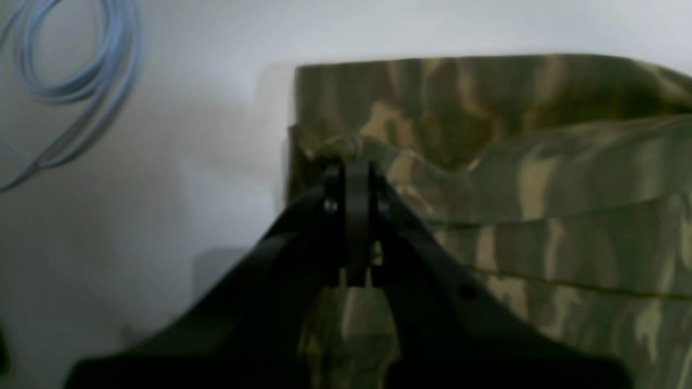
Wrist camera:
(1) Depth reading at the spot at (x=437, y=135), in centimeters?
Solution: 18.2 centimeters
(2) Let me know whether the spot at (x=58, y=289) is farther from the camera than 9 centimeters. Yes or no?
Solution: yes
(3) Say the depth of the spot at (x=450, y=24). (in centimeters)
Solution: 18.8 centimeters
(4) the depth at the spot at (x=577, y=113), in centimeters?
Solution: 17.8 centimeters
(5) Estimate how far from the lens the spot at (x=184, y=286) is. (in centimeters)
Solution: 19.6 centimeters
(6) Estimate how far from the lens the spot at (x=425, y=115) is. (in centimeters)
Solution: 18.2 centimeters
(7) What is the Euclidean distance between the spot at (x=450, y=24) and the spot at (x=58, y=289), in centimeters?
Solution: 32.6 centimeters
